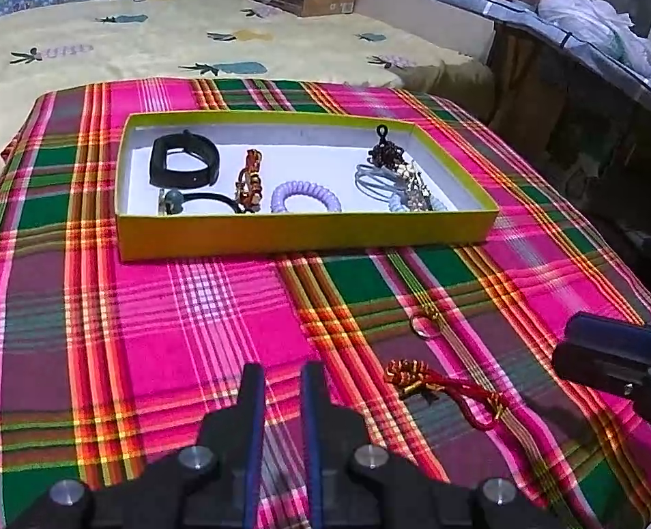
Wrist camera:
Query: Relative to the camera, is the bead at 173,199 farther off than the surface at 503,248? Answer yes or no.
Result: No
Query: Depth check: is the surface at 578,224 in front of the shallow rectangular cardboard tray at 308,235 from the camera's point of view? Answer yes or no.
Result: No
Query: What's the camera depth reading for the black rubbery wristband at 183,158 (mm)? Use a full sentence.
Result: The estimated depth of the black rubbery wristband at 183,158 from the camera is 326 millimeters.
